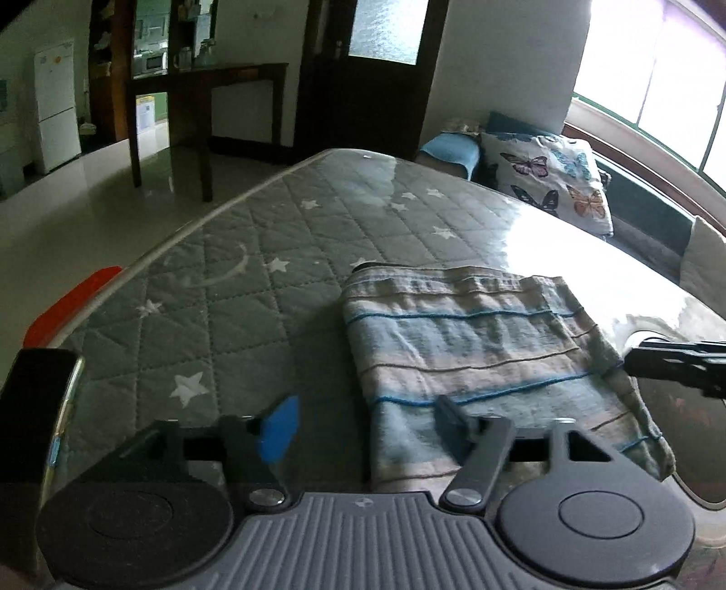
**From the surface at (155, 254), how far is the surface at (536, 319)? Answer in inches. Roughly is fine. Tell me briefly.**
Looks like 13 inches.

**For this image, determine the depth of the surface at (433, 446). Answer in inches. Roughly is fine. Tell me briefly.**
It's about 6 inches away.

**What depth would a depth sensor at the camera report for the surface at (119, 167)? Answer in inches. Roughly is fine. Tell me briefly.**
That's 82 inches.

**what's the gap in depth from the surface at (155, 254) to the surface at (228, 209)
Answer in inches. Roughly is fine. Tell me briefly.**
3 inches farther.

